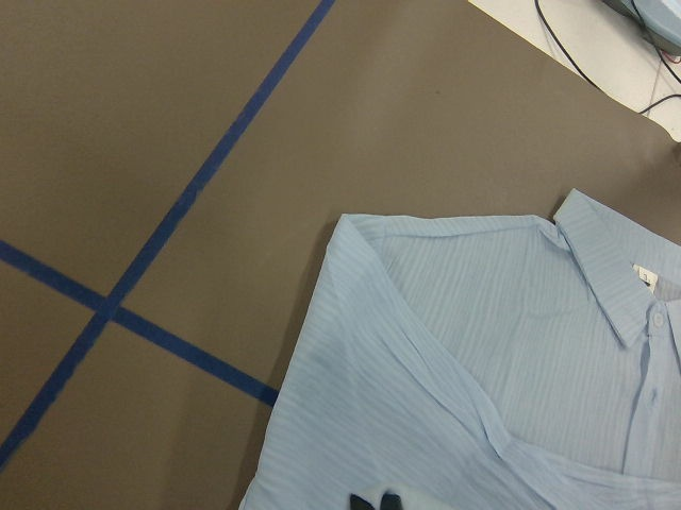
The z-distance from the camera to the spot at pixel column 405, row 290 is 364 millimeters.
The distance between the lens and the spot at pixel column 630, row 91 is 668 millimeters.
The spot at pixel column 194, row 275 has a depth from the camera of 321 millimeters.
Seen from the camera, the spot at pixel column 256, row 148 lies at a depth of 361 millimeters.
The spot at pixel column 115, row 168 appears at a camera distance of 326 millimeters.
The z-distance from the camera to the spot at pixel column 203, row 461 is 289 millimeters.
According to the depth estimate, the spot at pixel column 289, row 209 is 355 millimeters from the camera.
